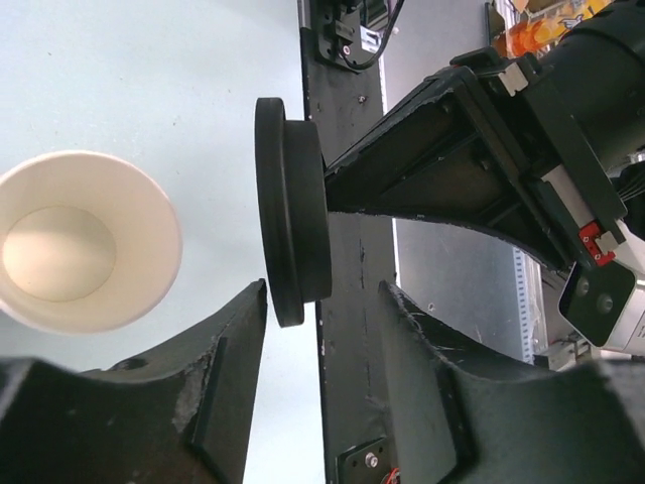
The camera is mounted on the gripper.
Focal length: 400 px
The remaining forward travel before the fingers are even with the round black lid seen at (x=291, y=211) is 10 millimetres.
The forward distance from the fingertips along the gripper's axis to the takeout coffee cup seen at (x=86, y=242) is 86 millimetres.
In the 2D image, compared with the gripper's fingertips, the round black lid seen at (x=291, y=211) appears higher.
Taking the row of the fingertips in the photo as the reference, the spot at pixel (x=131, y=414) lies below it.
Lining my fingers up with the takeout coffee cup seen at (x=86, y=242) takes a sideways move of 158 millimetres left.
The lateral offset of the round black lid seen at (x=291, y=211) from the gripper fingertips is 9 millimetres left.
